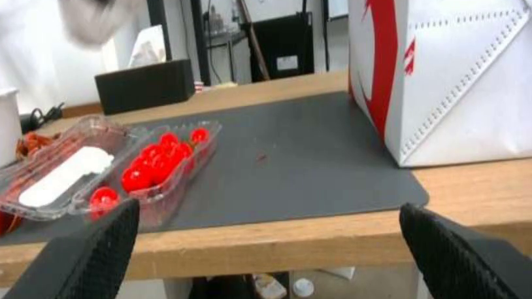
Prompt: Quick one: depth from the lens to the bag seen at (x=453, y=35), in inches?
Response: The depth is 10.2 in.

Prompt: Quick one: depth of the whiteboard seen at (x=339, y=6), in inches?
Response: The depth is 93.8 in.

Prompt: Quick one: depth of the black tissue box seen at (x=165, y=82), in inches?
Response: The depth is 31.1 in.

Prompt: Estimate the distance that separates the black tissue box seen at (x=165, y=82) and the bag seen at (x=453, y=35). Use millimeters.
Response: Estimated: 655 mm.

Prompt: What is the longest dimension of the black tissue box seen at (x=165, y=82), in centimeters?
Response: It measures roughly 24.2 cm.

